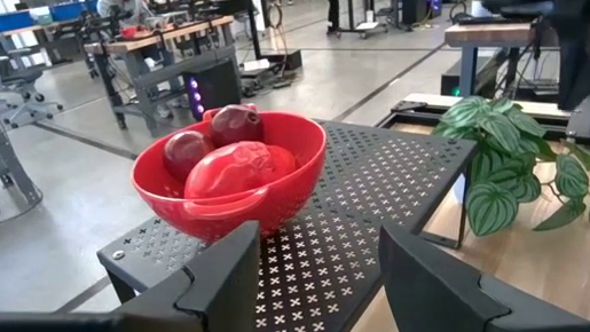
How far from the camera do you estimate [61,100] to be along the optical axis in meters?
5.092

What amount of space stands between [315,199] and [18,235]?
264.5 cm

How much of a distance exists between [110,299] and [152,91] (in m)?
2.772

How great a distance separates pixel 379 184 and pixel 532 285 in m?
0.209

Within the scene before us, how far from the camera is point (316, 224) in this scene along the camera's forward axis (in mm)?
311

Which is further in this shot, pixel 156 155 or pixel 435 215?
pixel 435 215

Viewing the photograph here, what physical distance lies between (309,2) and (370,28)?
144.2 cm

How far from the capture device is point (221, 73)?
3.828 m

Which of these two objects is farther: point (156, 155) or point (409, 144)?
point (409, 144)

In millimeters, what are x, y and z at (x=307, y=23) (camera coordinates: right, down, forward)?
(226, -2568, 6804)

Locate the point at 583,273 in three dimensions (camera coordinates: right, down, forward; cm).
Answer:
(31.1, 11.5, 39.6)

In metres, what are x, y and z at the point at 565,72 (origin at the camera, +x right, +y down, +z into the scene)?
(0.228, -0.079, 0.318)

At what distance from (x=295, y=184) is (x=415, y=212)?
119 mm

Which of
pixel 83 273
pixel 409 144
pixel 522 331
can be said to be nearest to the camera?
pixel 522 331

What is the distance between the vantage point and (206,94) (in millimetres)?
3780

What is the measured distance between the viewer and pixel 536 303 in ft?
0.202

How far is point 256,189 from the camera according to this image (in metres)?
0.233

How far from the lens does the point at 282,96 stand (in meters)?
4.262

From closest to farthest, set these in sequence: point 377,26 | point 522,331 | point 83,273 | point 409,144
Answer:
1. point 522,331
2. point 409,144
3. point 83,273
4. point 377,26

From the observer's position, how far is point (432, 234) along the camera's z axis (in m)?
0.486

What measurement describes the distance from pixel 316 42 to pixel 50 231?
487.8 cm

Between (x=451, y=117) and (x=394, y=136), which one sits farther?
(x=451, y=117)

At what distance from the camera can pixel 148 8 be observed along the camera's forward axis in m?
3.811
